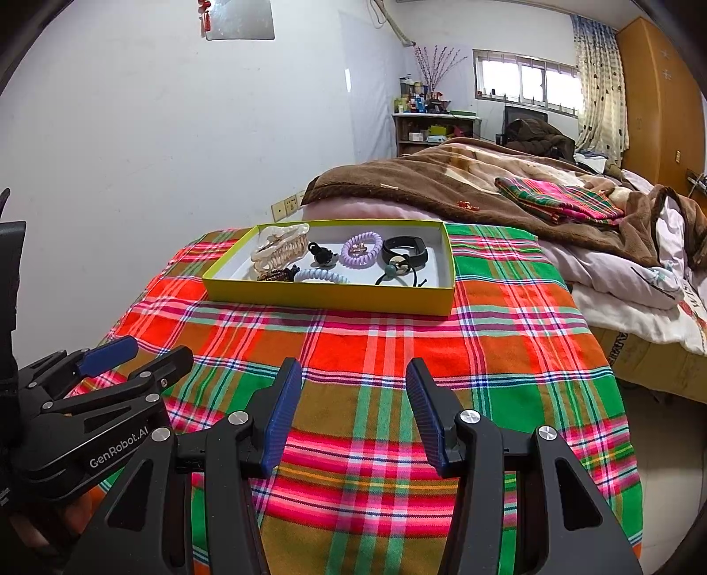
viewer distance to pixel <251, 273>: 34.4 centimeters
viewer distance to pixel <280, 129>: 112.0 centimeters
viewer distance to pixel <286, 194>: 129.3 centimeters
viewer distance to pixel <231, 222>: 106.7 centimeters
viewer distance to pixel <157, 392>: 10.6 centimeters
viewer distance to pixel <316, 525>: 11.6 centimeters
